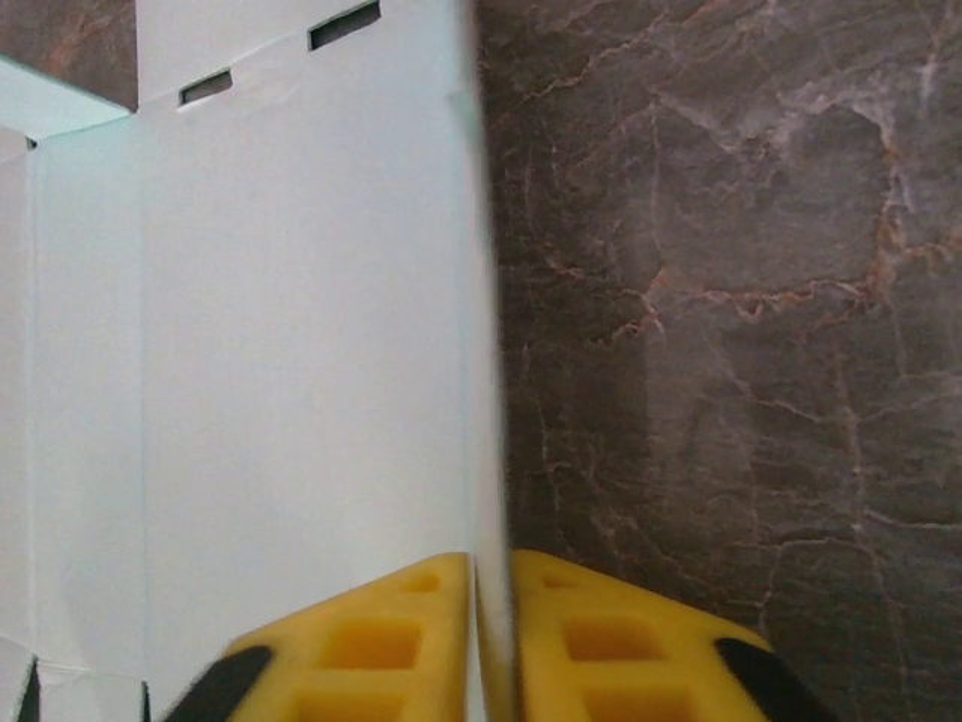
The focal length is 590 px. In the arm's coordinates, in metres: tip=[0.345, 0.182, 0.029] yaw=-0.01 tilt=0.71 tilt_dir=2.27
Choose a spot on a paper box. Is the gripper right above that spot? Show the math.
Paper box: at (301, 376)
Going straight down, the gripper lands at: (517, 561)
Error right in the image ≈ -0.050 m
Error up in the image ≈ 0.033 m
Image right, in the arm's axes = (cos(yaw), sin(yaw)) = (cos(-0.01), sin(-0.01)) = (1.000, -0.010)
Image up, in the arm's axes = (-sin(yaw), cos(yaw)) = (0.010, 1.000)
Move = error right × image right + error up × image up = -0.050 × (1.000, -0.010) + 0.033 × (0.010, 1.000) = (-0.050, 0.034) m
Goal = tip + move = (0.345, 0.182) + (-0.050, 0.034) = (0.295, 0.216) m
Distance to move = √((-0.050)² + 0.034²) = 0.060 m
Lined up (within 0.02 m)? 0.060 ≥ 0.02, so no
